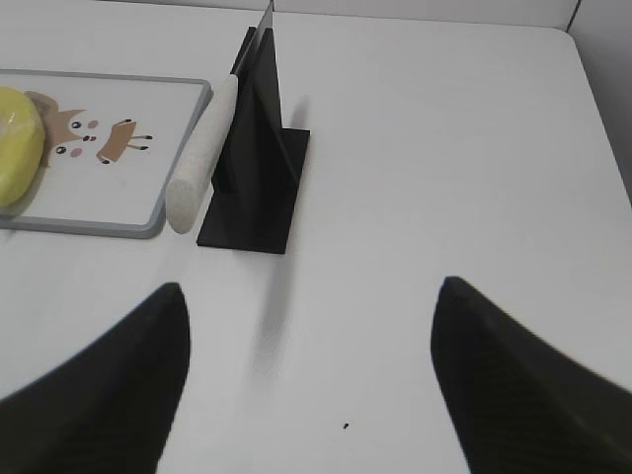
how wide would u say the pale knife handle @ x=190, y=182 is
Around 2.0 cm.
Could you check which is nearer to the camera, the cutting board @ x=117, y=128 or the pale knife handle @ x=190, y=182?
The pale knife handle.
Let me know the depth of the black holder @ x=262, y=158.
Around 41.1 cm.
